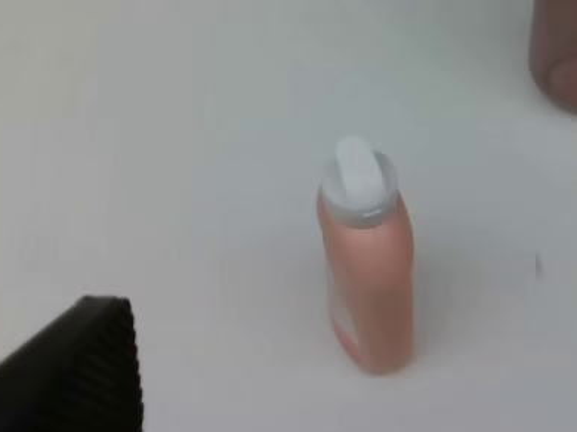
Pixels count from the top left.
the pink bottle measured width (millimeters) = 32
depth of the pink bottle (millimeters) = 311
